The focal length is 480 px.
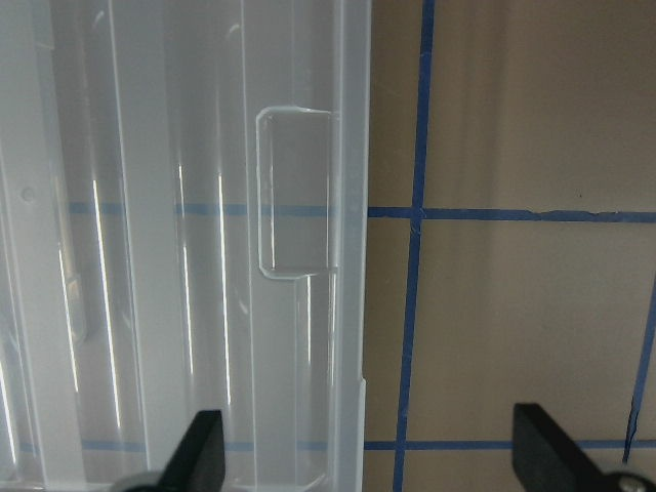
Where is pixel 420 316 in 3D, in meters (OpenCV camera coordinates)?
(0.087, 0.068, 0.460)

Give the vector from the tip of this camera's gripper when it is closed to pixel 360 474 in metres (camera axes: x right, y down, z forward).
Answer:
(0.009, 0.100, 0.169)

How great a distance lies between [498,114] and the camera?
419 mm

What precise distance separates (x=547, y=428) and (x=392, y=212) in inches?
12.58

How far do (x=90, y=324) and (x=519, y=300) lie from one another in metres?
0.409

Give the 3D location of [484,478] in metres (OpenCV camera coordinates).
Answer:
(0.163, 0.246, 0.503)

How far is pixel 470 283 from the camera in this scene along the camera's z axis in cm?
45.4

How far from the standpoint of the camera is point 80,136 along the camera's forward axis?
412 millimetres

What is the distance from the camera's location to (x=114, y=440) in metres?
0.479

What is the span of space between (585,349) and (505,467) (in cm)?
15.1

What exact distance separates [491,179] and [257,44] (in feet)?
0.775

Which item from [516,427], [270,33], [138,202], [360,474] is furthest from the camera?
[138,202]

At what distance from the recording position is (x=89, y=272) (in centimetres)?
43.9

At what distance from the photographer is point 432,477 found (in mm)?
501

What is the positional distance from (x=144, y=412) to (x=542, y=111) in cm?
47.1

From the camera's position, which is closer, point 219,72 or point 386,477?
point 219,72

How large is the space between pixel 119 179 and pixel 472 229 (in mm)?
321

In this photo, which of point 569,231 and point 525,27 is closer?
point 525,27

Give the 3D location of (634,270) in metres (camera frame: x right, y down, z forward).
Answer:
(0.292, 0.023, 0.456)

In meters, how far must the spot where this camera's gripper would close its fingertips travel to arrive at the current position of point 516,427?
0.047

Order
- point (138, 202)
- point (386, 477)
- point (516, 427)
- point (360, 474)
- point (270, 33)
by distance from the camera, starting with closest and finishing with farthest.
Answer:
point (516, 427) < point (360, 474) < point (270, 33) < point (138, 202) < point (386, 477)

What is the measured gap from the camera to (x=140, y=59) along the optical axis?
40.0cm

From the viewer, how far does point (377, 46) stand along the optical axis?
15.90 inches

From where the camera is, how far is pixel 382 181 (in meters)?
0.430

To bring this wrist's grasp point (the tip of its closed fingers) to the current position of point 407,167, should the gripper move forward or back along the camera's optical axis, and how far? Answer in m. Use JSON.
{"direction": "forward", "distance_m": 0.267}

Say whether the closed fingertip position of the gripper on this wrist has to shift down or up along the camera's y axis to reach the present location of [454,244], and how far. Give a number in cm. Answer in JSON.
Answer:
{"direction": "up", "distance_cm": 5.9}

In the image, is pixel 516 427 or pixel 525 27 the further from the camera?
pixel 525 27
